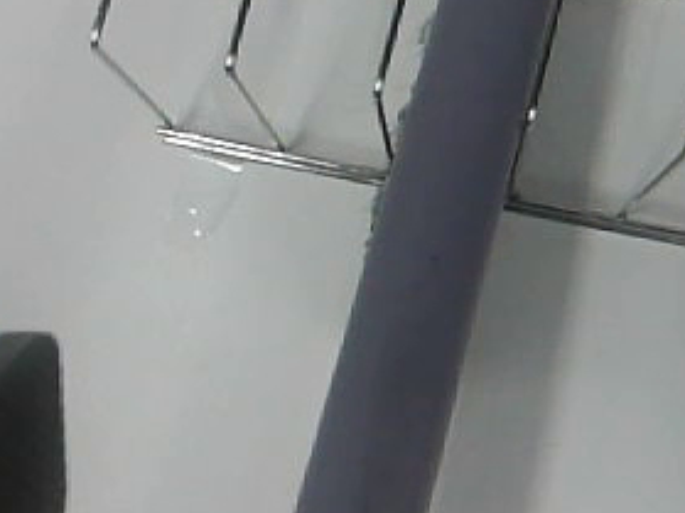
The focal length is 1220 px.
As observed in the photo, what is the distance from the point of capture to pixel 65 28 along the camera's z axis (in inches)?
16.28

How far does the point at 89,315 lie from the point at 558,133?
0.163 m

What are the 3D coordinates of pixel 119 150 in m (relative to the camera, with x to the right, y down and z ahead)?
(-0.074, -0.035, 0.409)

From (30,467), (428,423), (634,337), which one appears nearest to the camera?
(30,467)

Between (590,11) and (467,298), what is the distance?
6.15 inches

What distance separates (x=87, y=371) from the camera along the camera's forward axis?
406mm

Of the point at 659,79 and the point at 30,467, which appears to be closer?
the point at 30,467

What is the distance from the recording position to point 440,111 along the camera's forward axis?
286 mm

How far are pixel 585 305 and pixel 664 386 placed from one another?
0.112ft

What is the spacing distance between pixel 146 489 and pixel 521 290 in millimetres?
133

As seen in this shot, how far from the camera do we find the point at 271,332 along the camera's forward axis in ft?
1.316

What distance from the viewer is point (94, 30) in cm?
40.9

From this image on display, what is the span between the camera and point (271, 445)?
39.9 cm

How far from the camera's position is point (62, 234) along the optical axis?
1.344ft

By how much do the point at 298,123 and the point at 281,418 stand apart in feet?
0.309

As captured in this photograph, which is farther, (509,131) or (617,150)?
(617,150)

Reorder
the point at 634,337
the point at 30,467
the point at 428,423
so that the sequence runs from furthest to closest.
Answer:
the point at 634,337, the point at 428,423, the point at 30,467

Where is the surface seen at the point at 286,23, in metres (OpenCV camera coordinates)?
(-0.019, -0.078, 0.407)

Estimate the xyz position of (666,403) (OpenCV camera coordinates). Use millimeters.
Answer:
(101, 45, 387)

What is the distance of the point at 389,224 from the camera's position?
0.931 ft

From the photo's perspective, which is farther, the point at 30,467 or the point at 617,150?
the point at 617,150

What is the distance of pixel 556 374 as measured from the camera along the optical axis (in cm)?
39.1

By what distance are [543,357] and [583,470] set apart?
3.6cm
